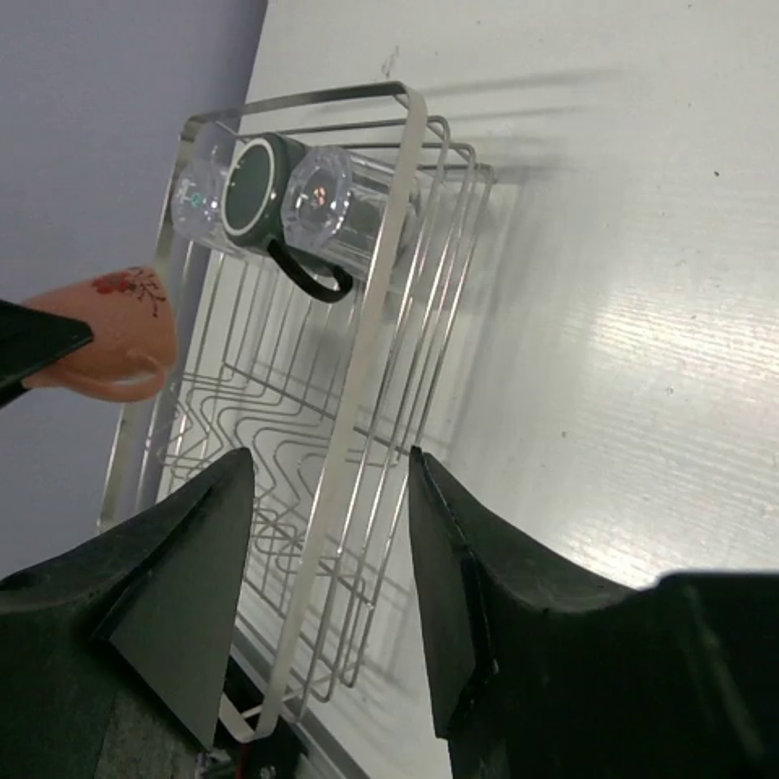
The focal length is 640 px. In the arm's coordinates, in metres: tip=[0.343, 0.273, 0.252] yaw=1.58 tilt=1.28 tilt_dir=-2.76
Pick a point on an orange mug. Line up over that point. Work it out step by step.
Orange mug: pixel (127, 361)
Where the gripper would land: (734, 498)
Error right in the picture ≈ -0.294 m
Error up in the picture ≈ 0.096 m
Picture right, in the arm's axes = (cos(yaw), sin(yaw)) = (cos(1.58), sin(1.58)) = (-0.009, 1.000)
Picture up, in the arm's axes = (-sin(yaw), cos(yaw)) = (-1.000, -0.009)
Move = error right × picture right + error up × picture up = -0.294 × (-0.009, 1.000) + 0.096 × (-1.000, -0.009) = (-0.093, -0.295) m
Goal = tip + move = (0.343, 0.273) + (-0.093, -0.295) = (0.250, -0.022) m
Distance to move = √((-0.093)² + (-0.295)²) = 0.309 m
Lined up to begin with (within 0.02 m)? 0.309 ≥ 0.02, so no
